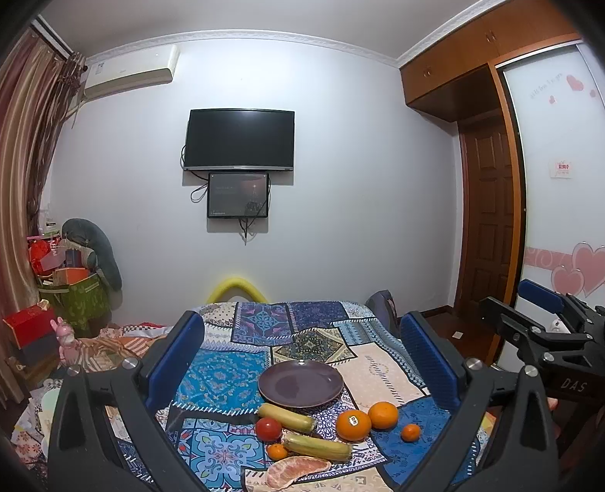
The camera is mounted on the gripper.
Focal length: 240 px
nearer the camera? point <112, 259> or point <480, 275>
Point <112, 259>
nearer the camera? point <235, 385> or point <246, 206>
Point <235, 385>
nearer the camera? point <412, 233> or point <209, 208>
Point <209, 208>
